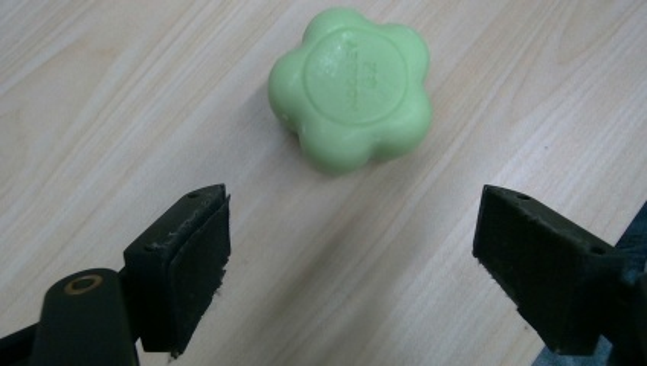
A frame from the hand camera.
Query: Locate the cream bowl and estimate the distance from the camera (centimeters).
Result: Not in frame.
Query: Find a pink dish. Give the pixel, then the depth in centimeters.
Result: Not in frame.
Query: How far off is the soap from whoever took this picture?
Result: Approx. 11.9 centimetres.
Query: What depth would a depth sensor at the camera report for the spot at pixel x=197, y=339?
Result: Approx. 14.2 centimetres.
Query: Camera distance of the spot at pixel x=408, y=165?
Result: Approx. 15.1 centimetres.
